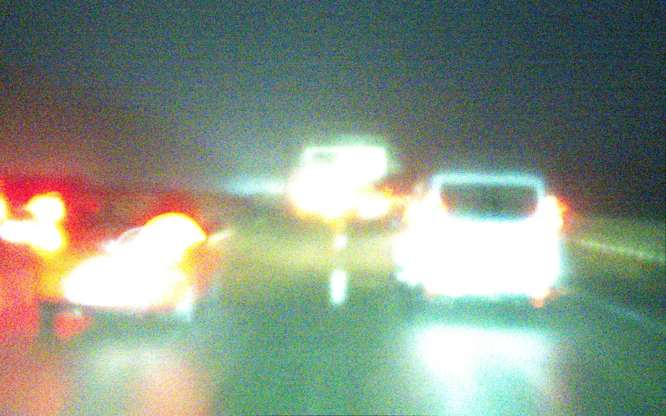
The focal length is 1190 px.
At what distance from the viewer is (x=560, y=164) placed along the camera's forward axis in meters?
13.4

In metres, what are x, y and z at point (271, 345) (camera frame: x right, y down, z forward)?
(-0.59, 1.39, 11.73)

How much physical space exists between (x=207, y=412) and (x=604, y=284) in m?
6.31

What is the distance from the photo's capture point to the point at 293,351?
1142 cm

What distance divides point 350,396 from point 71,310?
296 cm

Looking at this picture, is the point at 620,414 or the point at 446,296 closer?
the point at 620,414

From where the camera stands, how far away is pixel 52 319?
415 inches

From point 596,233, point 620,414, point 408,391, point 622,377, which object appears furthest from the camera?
point 596,233

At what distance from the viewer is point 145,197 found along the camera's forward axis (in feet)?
36.7

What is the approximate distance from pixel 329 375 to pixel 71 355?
2365 millimetres

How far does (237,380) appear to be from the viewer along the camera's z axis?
381 inches

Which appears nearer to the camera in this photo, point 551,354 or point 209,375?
point 209,375

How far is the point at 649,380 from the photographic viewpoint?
1017 centimetres

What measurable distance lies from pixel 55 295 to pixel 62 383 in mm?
784

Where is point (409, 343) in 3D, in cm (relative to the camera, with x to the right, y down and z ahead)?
(83, 145, 1249)

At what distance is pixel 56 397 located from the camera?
863 cm

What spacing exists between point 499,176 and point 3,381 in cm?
607

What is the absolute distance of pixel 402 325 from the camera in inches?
526

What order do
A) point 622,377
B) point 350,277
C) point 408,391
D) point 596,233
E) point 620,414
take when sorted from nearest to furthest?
point 620,414
point 408,391
point 622,377
point 596,233
point 350,277

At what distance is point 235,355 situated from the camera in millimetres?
10959

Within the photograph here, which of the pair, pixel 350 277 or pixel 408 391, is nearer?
pixel 408 391

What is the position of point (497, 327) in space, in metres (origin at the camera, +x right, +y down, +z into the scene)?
(1.87, 1.37, 13.31)

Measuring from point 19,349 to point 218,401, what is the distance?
277 centimetres
